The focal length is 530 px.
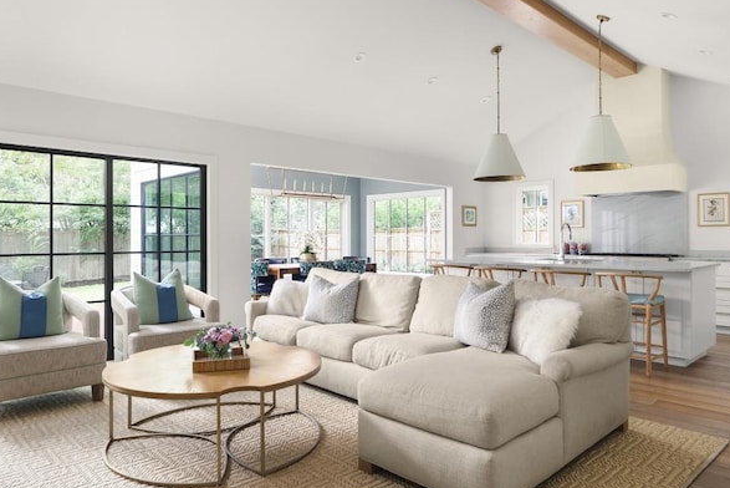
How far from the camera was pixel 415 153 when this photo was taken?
801 centimetres

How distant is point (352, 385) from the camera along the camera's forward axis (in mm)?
3578

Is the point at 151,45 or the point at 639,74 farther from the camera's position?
the point at 639,74

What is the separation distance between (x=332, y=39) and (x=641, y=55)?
3.78m

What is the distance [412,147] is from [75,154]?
14.7ft

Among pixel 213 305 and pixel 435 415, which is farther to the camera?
pixel 213 305

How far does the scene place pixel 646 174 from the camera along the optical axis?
6581mm

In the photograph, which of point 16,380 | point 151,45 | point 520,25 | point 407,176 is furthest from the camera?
point 407,176

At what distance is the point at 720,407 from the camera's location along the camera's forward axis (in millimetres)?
3544

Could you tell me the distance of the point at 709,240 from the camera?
22.1 ft

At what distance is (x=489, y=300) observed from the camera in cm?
315

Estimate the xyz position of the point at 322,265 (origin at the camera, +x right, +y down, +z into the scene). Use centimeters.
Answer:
(-63, 33, 790)

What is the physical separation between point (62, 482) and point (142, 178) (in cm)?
331

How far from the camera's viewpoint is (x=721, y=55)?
16.5ft

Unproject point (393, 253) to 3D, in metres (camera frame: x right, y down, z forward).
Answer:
(0.55, 0.18, 10.18)

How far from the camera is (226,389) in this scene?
2.50 m

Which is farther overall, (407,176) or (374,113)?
(407,176)

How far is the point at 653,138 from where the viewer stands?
6524mm

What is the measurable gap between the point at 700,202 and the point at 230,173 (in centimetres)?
592

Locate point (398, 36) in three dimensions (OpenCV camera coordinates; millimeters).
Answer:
(318, -1960, 5016)

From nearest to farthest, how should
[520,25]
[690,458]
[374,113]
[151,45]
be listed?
[690,458], [151,45], [520,25], [374,113]

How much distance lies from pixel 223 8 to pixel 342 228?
21.9ft

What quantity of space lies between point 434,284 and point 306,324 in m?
1.10
